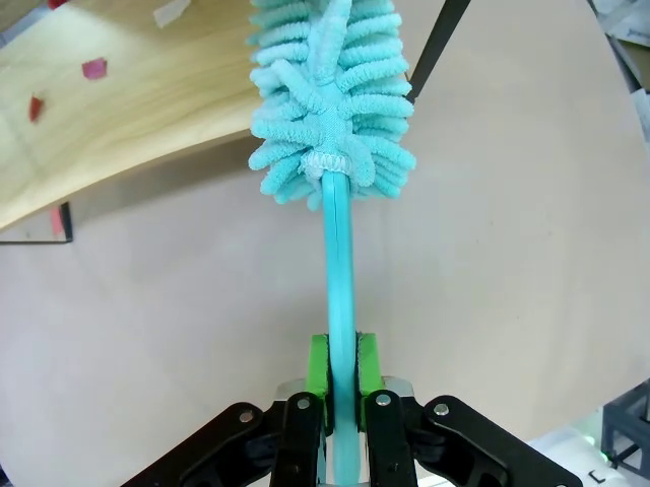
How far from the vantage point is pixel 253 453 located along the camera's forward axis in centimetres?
9.5

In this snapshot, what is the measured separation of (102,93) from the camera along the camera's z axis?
0.22 metres

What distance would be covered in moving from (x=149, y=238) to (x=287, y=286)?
0.556 ft

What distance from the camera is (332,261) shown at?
126 millimetres

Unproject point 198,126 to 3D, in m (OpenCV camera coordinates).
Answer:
(-0.087, -0.082, 0.225)

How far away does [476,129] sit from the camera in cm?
38.3

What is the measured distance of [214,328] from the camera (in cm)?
38.9

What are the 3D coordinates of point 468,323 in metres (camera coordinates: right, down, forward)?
(0.154, 0.081, 0.386)

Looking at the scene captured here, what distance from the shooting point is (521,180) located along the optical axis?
1.257 feet

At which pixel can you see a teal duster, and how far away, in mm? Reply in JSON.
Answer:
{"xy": [330, 91], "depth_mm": 121}

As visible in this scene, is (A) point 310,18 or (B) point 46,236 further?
(B) point 46,236

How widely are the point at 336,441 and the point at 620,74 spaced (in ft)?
1.96

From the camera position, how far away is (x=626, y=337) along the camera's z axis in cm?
38.4

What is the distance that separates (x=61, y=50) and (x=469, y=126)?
42.3cm

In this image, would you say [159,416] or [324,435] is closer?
[324,435]

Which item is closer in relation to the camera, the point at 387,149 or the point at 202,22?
the point at 387,149

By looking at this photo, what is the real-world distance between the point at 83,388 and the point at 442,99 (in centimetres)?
57.9

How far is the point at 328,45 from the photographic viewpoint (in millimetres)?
113
